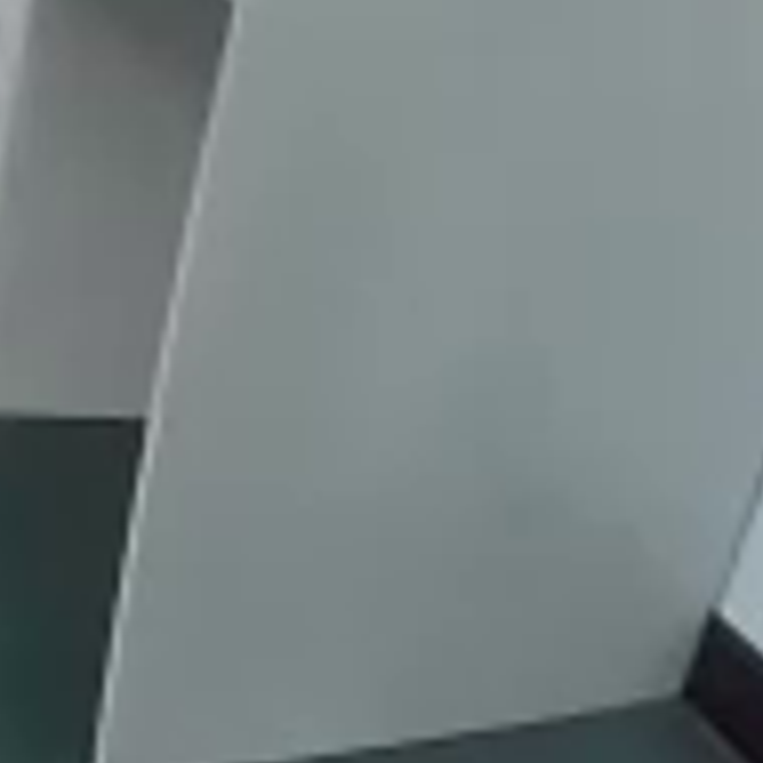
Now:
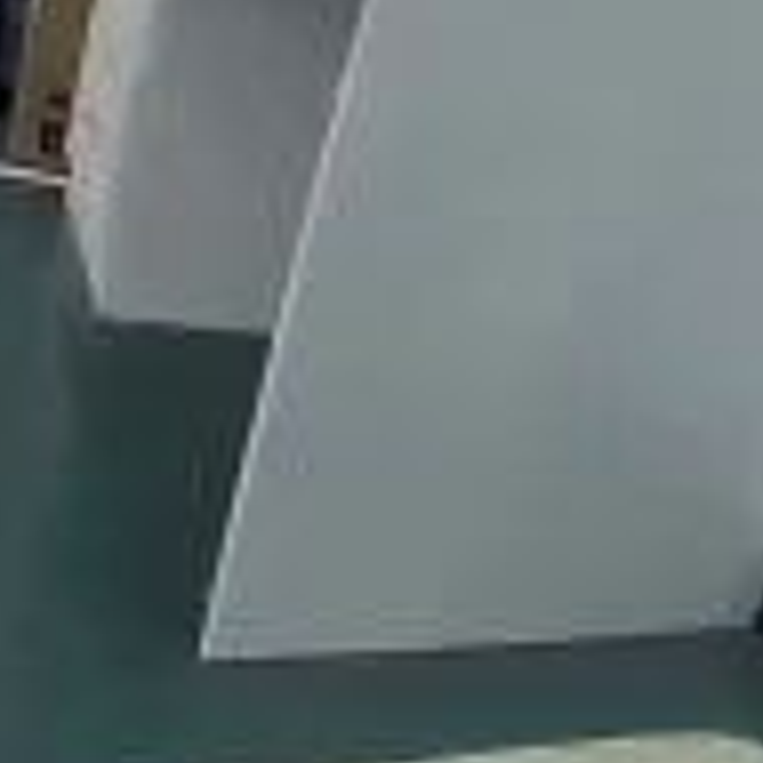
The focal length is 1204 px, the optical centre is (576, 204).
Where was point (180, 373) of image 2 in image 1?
[58, 470]
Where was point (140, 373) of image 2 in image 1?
[19, 472]
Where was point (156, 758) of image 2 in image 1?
out of view
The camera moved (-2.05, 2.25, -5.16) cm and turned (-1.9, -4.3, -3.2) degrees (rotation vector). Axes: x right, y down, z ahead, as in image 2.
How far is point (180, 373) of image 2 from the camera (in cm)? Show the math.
Same point in image 1: (58, 470)
Lens distortion: too large to triangulate
Depth by eye ~ 135.1 cm
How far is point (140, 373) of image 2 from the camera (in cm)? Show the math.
Same point in image 1: (19, 472)
Lens distortion: too large to triangulate
Depth by eye ~ 132.4 cm
